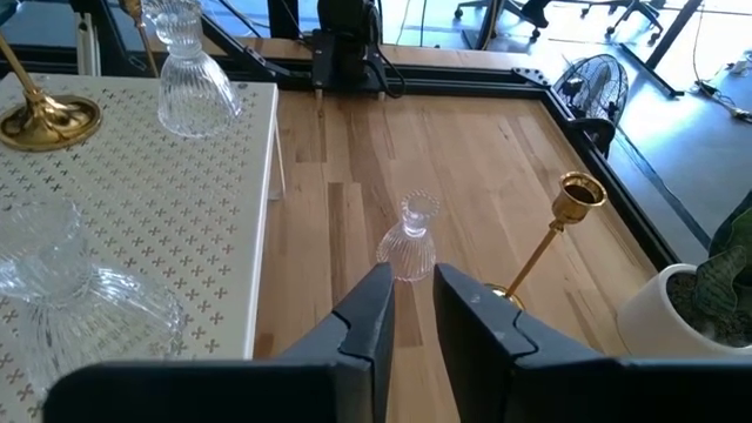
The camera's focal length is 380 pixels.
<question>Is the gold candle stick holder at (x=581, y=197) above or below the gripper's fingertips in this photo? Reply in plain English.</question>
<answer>In the photo, the gold candle stick holder at (x=581, y=197) is above the gripper's fingertips.</answer>
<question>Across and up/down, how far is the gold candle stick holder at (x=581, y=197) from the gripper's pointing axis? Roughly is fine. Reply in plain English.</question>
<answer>The in-plane displacement from the gripper axis to the gold candle stick holder at (x=581, y=197) amounts to 0.13 m to the right and 0.03 m down.</answer>
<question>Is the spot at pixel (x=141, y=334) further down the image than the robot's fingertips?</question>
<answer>Yes.</answer>
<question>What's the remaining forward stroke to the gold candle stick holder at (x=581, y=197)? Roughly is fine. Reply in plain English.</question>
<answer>Along where the gripper points, the separation between its tips and the gold candle stick holder at (x=581, y=197) is 0.16 m.</answer>
